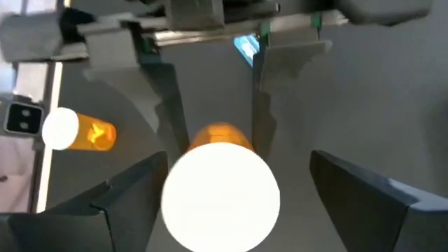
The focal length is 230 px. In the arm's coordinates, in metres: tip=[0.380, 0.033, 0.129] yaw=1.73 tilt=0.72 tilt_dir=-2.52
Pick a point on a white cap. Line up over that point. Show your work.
White cap: at (220, 196)
Spot straight below the gripper: (244, 161)
Gap right in the image ~ -0.001 m
Gap up in the image ~ -0.015 m
Image right, in the arm's axes = (cos(yaw), sin(yaw)) = (cos(1.73), sin(1.73)) = (-0.159, 0.987)
Image up, in the arm's axes = (-sin(yaw), cos(yaw)) = (-0.987, -0.159)
Move = gap right * image right + gap up * image up = -0.001 * (-0.159, 0.987) + (-0.015) * (-0.987, -0.159) = (0.015, 0.001) m
Target = tip + move = (0.380, 0.033) + (0.015, 0.001) = (0.395, 0.034) m
Length of the move = sqrt(0.015**2 + 0.001**2) = 0.015 m
Lined up to begin with (within 0.02 m)? 0.015 < 0.02, so yes
